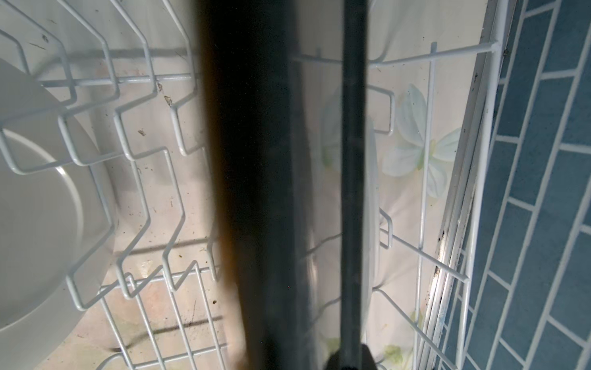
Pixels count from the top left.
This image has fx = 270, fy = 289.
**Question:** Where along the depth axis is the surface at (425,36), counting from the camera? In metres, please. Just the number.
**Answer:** 0.243

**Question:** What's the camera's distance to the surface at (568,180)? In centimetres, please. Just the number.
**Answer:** 22.3

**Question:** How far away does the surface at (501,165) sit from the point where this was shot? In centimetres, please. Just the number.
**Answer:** 30.0

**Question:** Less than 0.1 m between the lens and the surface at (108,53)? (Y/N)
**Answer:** N

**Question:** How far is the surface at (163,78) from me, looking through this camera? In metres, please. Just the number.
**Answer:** 0.230

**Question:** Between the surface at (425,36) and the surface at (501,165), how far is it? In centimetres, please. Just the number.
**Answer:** 17.8

